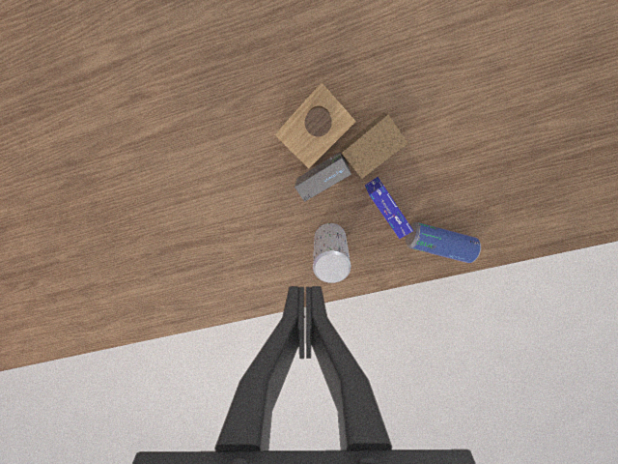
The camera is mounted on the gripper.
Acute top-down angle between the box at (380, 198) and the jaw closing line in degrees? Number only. 53
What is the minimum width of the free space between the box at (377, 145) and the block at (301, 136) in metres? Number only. 0.021
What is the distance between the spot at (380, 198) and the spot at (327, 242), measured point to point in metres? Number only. 0.121
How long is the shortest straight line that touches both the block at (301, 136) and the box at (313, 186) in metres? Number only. 0.012
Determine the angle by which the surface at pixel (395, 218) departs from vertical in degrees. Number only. 90
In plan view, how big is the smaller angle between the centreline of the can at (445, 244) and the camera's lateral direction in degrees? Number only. 15
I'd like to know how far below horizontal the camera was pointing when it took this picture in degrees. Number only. 64
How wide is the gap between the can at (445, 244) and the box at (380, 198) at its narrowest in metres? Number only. 0.013
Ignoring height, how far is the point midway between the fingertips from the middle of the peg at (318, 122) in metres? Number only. 0.053
